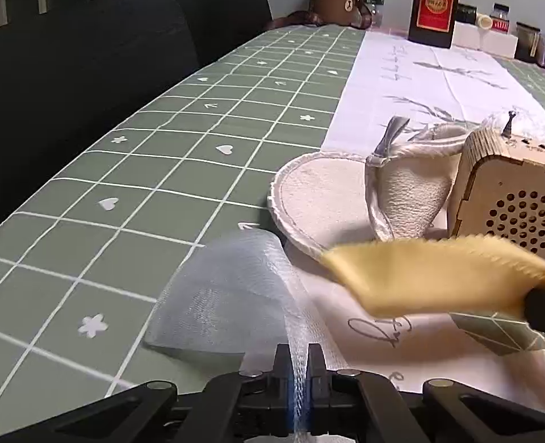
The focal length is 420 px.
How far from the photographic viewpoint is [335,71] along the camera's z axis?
0.56 meters

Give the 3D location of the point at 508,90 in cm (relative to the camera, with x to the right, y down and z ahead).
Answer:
(37.4, -22.0, 58.3)

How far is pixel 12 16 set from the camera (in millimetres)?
1299

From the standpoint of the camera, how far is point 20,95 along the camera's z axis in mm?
304

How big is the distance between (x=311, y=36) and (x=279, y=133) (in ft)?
1.64

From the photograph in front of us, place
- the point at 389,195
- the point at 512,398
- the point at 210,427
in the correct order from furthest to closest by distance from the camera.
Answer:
the point at 389,195, the point at 512,398, the point at 210,427

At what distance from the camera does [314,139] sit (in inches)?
14.22

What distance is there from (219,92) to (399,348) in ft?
1.20

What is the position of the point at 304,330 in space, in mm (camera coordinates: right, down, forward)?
(10, 36, 137)

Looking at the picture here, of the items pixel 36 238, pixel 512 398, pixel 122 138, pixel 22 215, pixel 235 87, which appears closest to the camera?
pixel 512 398

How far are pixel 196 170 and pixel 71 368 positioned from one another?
0.18 m

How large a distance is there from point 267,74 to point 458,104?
0.800ft

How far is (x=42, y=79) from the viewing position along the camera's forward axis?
330 millimetres

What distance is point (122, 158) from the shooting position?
325 mm

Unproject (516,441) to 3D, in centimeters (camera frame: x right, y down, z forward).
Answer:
(4.3, 3.8, 5.8)

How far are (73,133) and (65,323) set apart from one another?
236mm

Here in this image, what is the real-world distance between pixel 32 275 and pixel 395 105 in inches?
15.60

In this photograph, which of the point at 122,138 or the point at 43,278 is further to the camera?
the point at 122,138

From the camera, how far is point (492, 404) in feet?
0.26

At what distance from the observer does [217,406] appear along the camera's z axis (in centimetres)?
8.4

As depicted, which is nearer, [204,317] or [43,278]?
[204,317]

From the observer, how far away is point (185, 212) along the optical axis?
26.3 centimetres

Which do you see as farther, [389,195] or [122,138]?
[122,138]
